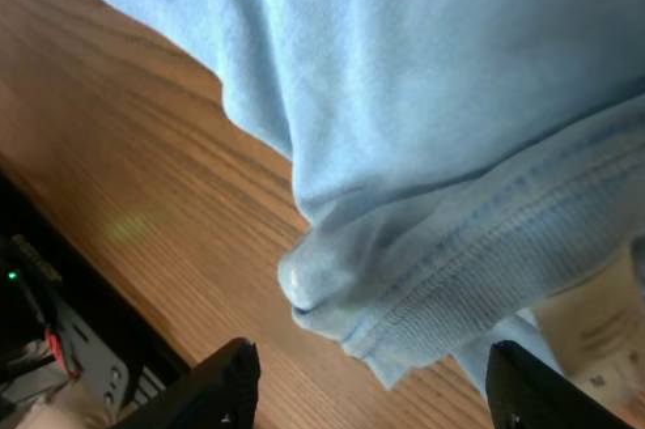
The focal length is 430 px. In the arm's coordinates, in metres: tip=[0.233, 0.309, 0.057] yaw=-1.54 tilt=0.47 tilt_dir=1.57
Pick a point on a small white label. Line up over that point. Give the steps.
Small white label: at (594, 321)
Where the gripper would land: (402, 317)
Error right in the image: about 0.042 m
Error up in the image: about 0.014 m
Image right, in the arm's axes = (cos(yaw), sin(yaw)) = (cos(-1.54), sin(-1.54)) = (0.031, -1.000)
Image up, in the arm's axes = (-sin(yaw), cos(yaw)) = (1.000, 0.031)
Move = error right * image right + error up * image up = 0.042 * (0.031, -1.000) + 0.014 * (1.000, 0.031) = (0.015, -0.042) m
New position = tip + move = (0.233, 0.309) + (0.015, -0.042) = (0.248, 0.267) m
Distance to move = sqrt(0.015^2 + (-0.042)^2) = 0.045 m
Lined up before the move (within 0.02 m)? 0.045 >= 0.02, so no
